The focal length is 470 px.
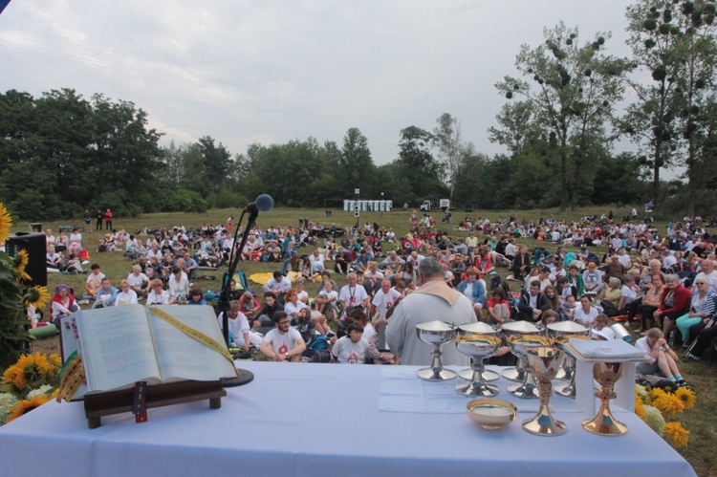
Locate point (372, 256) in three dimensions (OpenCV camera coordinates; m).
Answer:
(0.51, 0.67, 17.16)

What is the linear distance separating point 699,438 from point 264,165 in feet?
224

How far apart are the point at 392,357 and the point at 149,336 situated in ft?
13.6

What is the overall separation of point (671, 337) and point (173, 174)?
7966cm

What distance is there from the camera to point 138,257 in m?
16.8

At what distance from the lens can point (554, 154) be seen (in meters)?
43.7

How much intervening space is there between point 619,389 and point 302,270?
12522mm

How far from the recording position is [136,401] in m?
1.71

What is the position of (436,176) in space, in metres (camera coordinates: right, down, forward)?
(12.18, -9.71, 73.12)

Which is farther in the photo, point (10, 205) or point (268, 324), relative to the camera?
point (10, 205)

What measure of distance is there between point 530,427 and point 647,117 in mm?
46118

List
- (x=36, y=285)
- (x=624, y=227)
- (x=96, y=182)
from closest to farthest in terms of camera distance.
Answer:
(x=36, y=285), (x=624, y=227), (x=96, y=182)

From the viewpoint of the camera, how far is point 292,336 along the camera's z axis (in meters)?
6.44

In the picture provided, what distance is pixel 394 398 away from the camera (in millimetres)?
1981

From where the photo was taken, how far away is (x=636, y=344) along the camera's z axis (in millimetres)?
6996

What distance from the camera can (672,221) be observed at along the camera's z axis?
3709 centimetres

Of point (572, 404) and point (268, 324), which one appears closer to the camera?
point (572, 404)

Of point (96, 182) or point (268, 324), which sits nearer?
point (268, 324)

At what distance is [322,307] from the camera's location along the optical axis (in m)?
9.73

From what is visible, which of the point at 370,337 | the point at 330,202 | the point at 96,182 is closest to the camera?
the point at 370,337

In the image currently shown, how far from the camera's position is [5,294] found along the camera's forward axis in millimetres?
3125

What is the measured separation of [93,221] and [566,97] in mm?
41254

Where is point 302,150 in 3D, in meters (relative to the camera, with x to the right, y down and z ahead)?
(-8.35, -13.13, 69.81)
